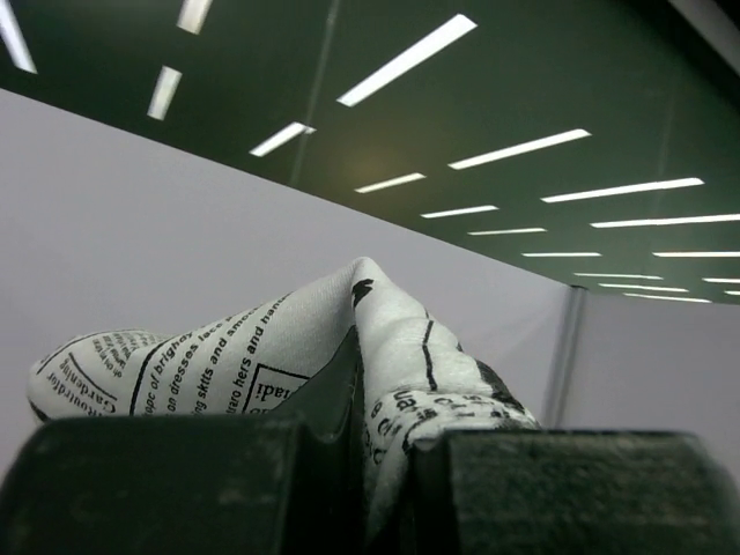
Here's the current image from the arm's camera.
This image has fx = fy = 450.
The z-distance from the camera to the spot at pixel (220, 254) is 25.2 inches.
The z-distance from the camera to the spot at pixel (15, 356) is 20.9 inches.
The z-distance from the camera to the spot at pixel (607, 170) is 83.6 inches.
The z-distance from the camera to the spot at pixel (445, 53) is 64.5 inches.
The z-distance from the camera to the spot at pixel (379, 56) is 60.8 inches.
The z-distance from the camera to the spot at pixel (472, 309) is 33.7 inches.
